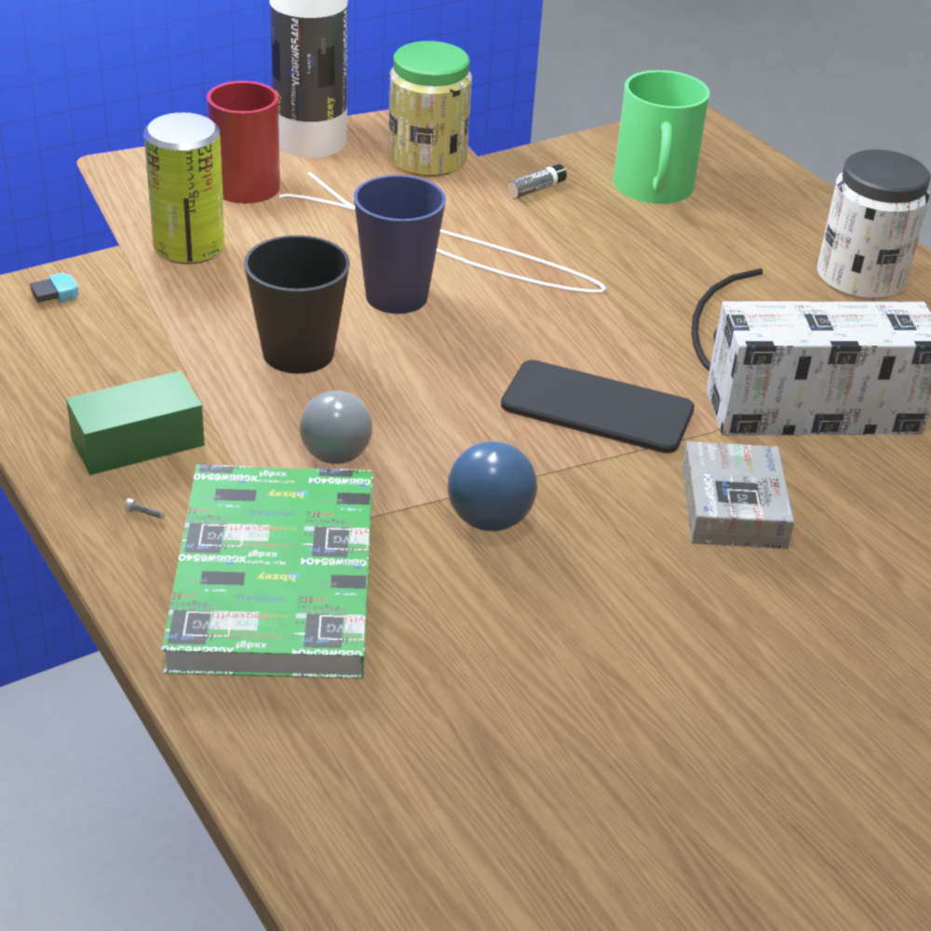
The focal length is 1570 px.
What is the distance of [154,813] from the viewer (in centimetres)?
200.6

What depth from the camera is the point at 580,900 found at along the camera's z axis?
0.92 m

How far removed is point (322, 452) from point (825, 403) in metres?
0.41

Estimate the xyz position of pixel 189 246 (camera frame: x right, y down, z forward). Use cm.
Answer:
(-25.0, -19.8, 142.3)

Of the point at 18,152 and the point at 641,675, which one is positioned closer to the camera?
the point at 641,675

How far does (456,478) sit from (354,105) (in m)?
0.91

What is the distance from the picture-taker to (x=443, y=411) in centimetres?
128.6

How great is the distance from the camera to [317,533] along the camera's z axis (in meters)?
1.13

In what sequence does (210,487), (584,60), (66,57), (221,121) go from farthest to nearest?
(584,60)
(66,57)
(221,121)
(210,487)

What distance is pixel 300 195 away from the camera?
1.54 metres

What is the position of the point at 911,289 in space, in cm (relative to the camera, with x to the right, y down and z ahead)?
(41.8, -16.5, 147.5)

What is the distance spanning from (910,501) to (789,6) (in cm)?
323.4

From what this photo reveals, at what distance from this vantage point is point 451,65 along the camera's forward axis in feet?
5.03

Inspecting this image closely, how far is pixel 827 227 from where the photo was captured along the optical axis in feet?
4.76

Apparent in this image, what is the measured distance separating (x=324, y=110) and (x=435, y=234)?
0.984 ft

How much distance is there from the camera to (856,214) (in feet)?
4.61

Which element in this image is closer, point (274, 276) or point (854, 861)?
point (854, 861)
